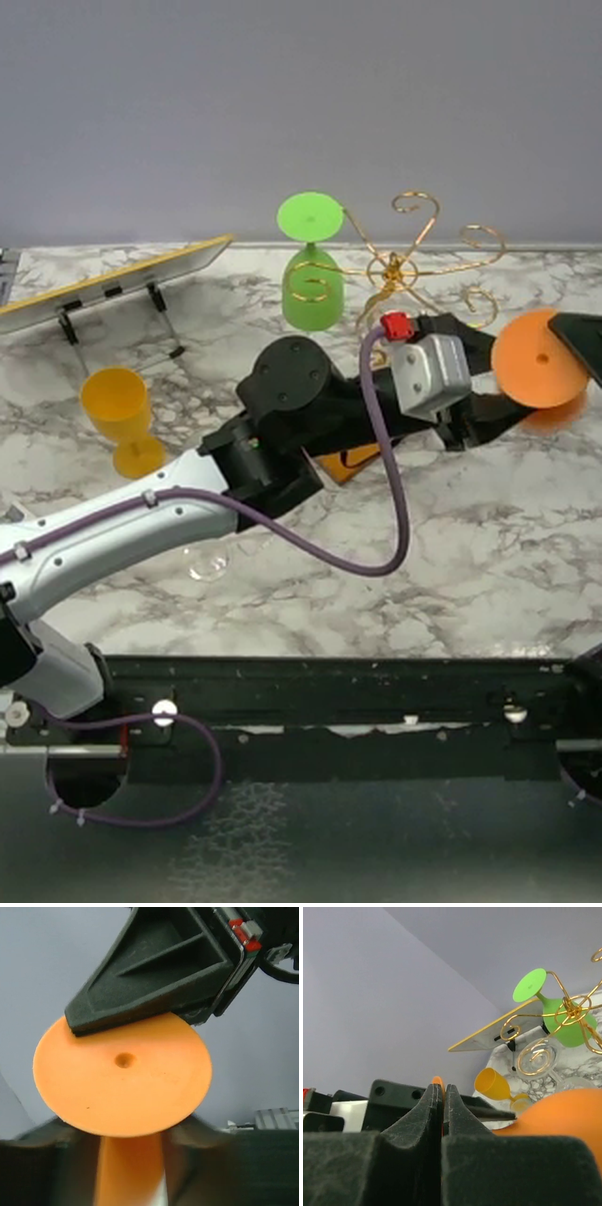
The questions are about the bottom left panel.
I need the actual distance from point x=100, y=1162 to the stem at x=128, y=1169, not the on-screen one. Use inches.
0.5 inches
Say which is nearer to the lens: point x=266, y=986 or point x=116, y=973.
Point x=116, y=973
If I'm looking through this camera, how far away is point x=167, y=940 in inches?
5.4 inches
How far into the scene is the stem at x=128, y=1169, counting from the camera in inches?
4.5 inches
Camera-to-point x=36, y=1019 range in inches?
25.4 inches
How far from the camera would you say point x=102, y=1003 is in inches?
4.5 inches
